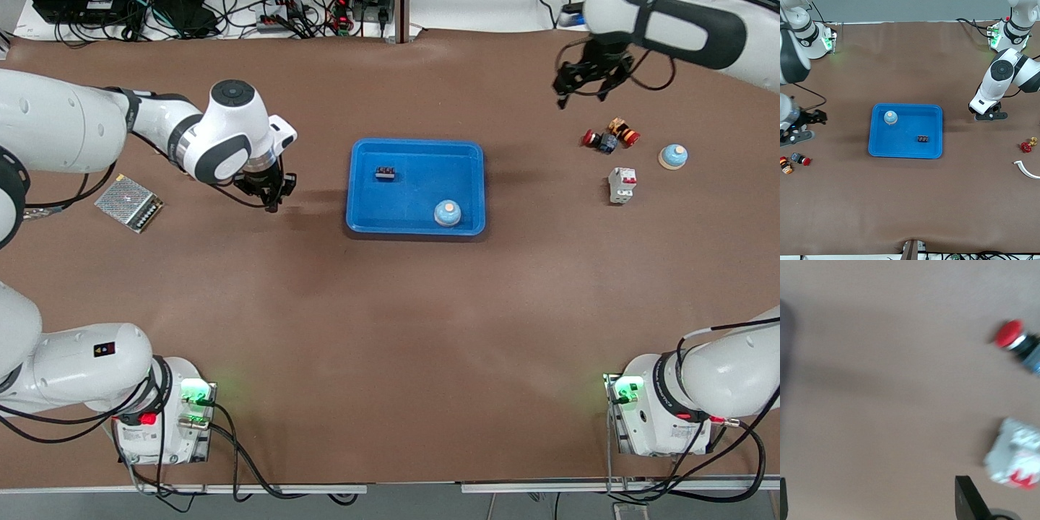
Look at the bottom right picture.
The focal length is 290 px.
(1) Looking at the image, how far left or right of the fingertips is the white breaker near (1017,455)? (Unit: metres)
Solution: Approximately 0.165 metres right.
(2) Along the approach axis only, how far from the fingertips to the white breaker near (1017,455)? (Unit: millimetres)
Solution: Estimated 169 millimetres.
